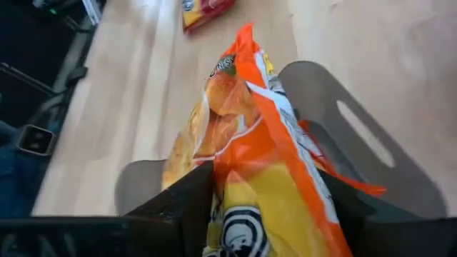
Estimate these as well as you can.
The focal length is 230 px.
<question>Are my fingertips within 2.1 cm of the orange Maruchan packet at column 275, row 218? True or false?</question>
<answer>false</answer>
